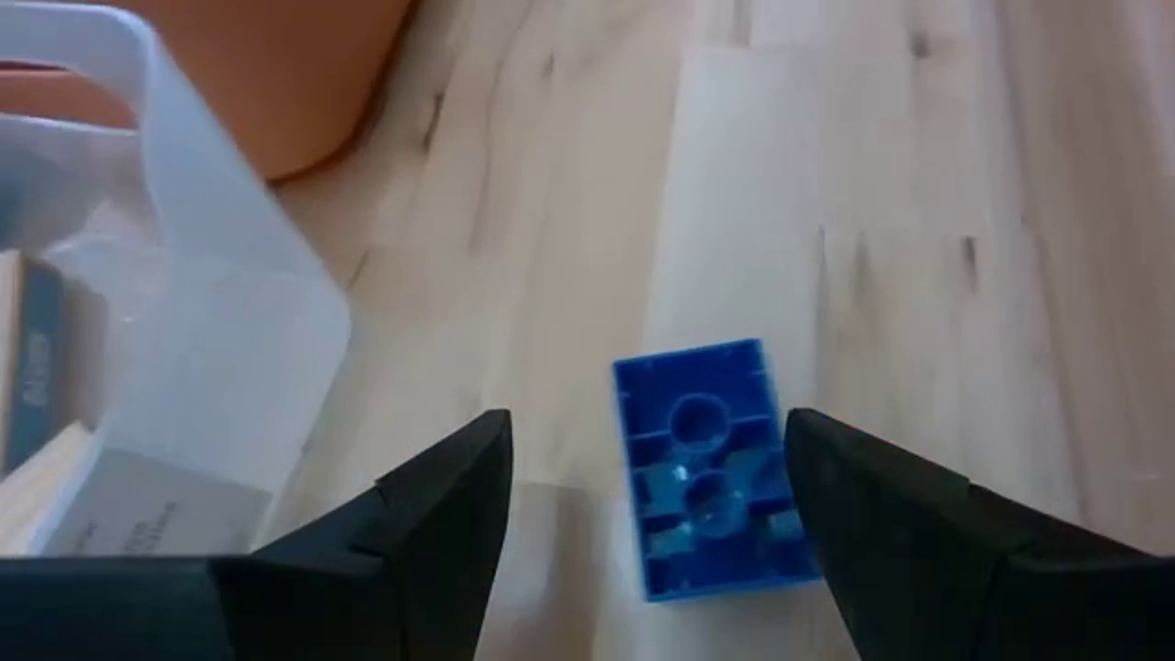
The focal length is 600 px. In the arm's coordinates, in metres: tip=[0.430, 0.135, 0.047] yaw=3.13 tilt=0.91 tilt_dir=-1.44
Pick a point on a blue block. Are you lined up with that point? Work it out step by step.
Blue block: pixel (720, 531)
Spot straight below the gripper: (654, 464)
Offset right in the image: about 0.011 m
Offset up in the image: about -0.014 m
Image right, in the arm's axes = (cos(yaw), sin(yaw)) = (cos(3.13), sin(3.13)) = (-1.000, 0.012)
Image up, in the arm's axes = (-sin(yaw), cos(yaw)) = (-0.012, -1.000)
Move = offset right * image right + offset up * image up = 0.011 * (-1.000, 0.012) + (-0.014) * (-0.012, -1.000) = (-0.011, 0.014) m
Goal = tip + move = (0.430, 0.135) + (-0.011, 0.014) = (0.419, 0.149) m
Distance to move = sqrt((-0.011)^2 + 0.014^2) = 0.018 m
Lined up (within 0.02 m)? 0.018 < 0.02, so yes
